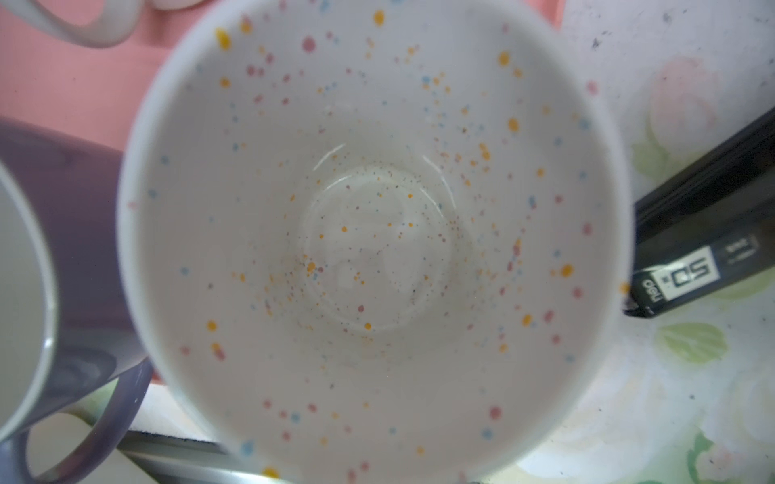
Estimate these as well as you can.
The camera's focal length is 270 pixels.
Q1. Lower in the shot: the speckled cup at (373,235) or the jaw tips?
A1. the jaw tips

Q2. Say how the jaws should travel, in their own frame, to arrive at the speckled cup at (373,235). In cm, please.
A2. 0.1 left, 3.6 up, 6.2 forward

